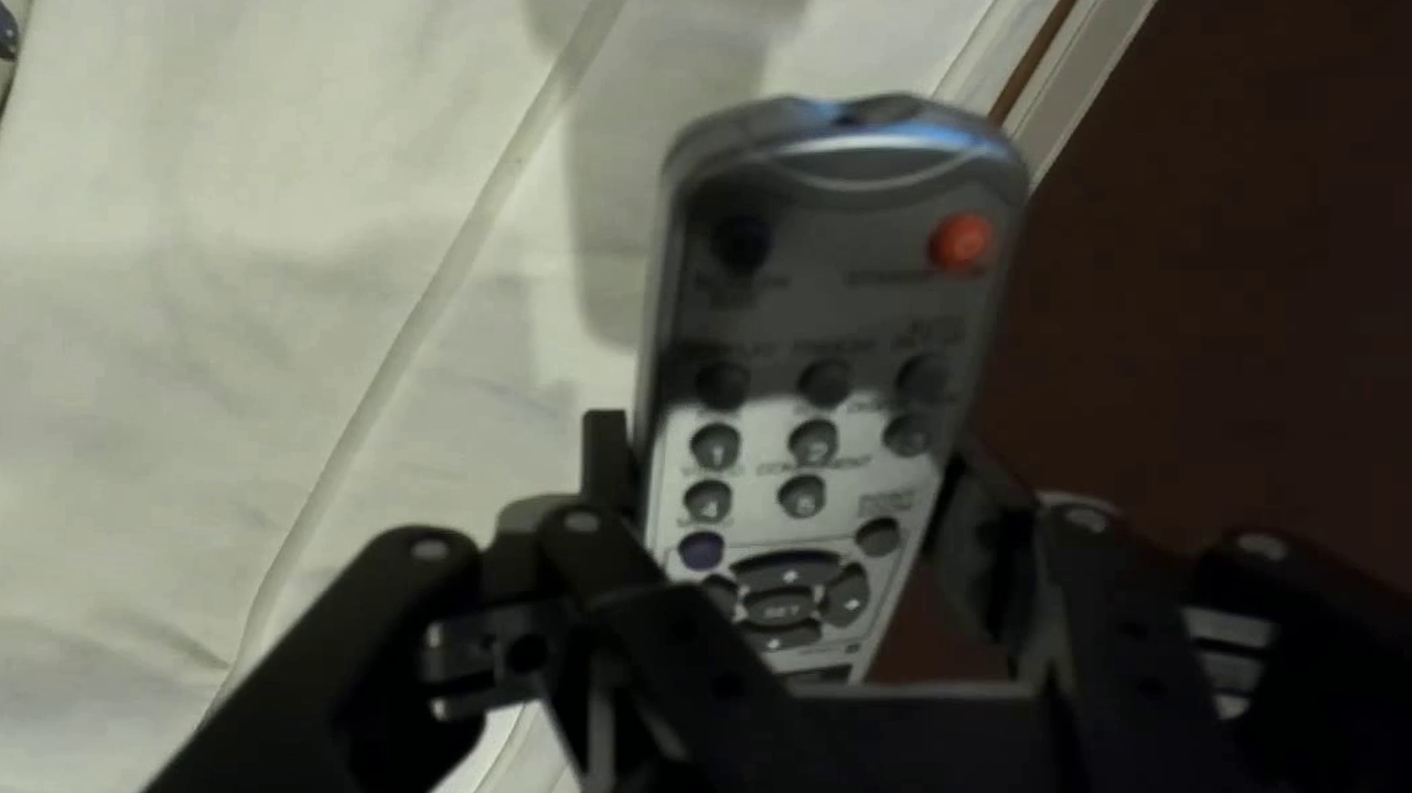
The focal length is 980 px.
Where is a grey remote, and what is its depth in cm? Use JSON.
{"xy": [833, 298], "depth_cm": 13.0}
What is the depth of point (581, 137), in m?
0.26
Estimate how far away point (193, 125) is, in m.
0.27
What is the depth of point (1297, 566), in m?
0.11
